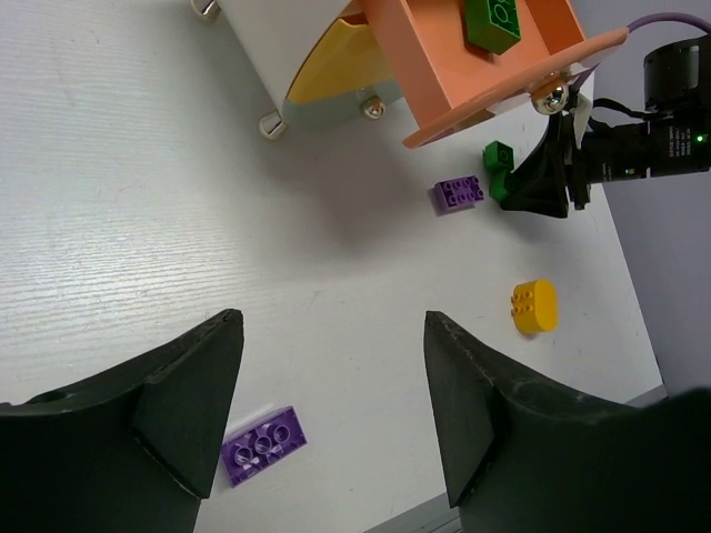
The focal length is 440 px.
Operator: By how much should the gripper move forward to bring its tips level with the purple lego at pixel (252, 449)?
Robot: roughly 2.0 centimeters
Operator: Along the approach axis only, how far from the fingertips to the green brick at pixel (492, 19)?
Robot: roughly 23.4 centimeters
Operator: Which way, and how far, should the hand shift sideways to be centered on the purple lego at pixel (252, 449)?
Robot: left: 6.5 centimeters
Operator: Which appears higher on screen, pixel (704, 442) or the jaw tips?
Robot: the jaw tips
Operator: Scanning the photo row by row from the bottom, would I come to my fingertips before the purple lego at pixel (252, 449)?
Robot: no
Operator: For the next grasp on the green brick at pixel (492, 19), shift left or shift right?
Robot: right
